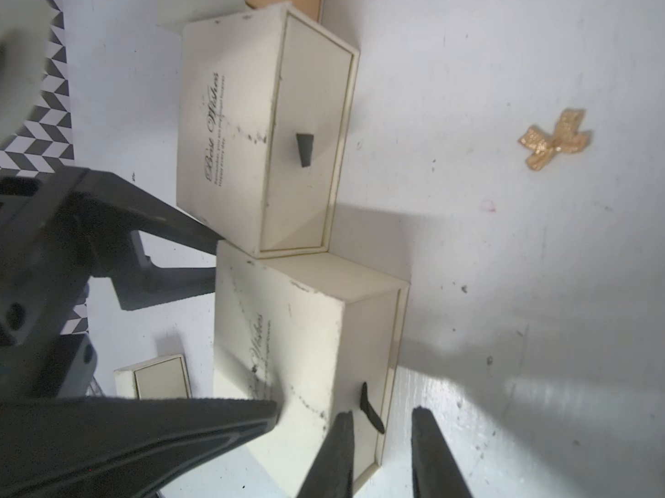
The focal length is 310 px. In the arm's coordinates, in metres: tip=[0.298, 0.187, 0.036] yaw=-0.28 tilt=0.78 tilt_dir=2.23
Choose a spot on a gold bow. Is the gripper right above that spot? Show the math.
Gold bow: pixel (557, 140)
Where the gripper would land: (407, 391)
Error right in the image ≈ 0.044 m
Error up in the image ≈ 0.077 m
Image right, in the arm's axes = (cos(yaw), sin(yaw)) = (cos(-0.28), sin(-0.28)) = (0.961, -0.276)
Image up, in the arm's axes = (-sin(yaw), cos(yaw)) = (0.276, 0.961)
Move = error right × image right + error up × image up = 0.044 × (0.961, -0.276) + 0.077 × (0.276, 0.961) = (0.064, 0.062) m
Goal = tip + move = (0.298, 0.187) + (0.064, 0.062) = (0.362, 0.249) m
Distance to move = √(0.064² + 0.062²) = 0.089 m
Lined up (within 0.02 m)? 0.089 ≥ 0.02, so no
